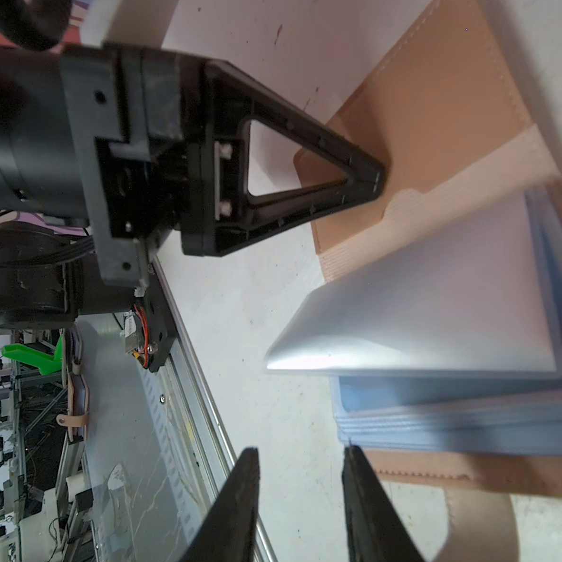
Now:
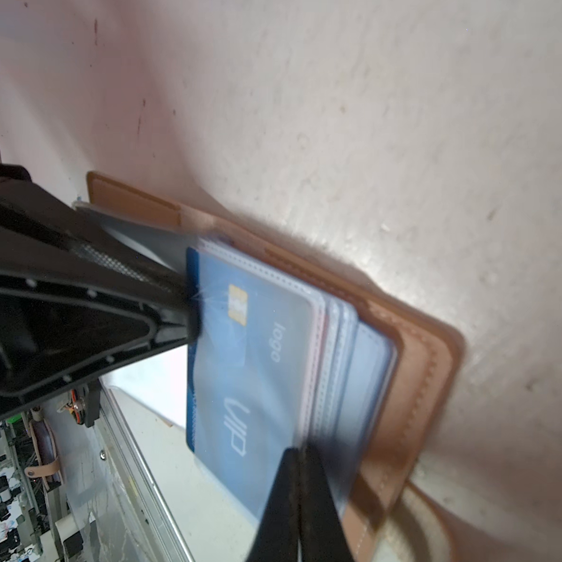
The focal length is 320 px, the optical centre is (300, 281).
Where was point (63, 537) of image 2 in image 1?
[74, 491]
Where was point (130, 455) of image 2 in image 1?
[196, 398]
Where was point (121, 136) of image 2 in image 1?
hidden
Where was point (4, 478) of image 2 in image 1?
[0, 439]
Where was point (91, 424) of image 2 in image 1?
[155, 369]
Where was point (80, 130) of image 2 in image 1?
hidden
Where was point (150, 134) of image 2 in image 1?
[319, 116]
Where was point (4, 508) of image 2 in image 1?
out of view
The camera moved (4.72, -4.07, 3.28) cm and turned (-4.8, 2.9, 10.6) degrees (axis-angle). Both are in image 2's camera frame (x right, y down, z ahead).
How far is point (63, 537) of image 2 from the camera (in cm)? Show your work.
Match in image 1: (74, 491)
Lens distortion: small, but non-square pixels can throw off triangulation
Depth ≈ 60.4 cm
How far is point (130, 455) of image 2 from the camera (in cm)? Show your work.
Match in image 1: (196, 398)
Lens distortion: small, but non-square pixels can throw off triangulation
Depth ≈ 26.1 cm
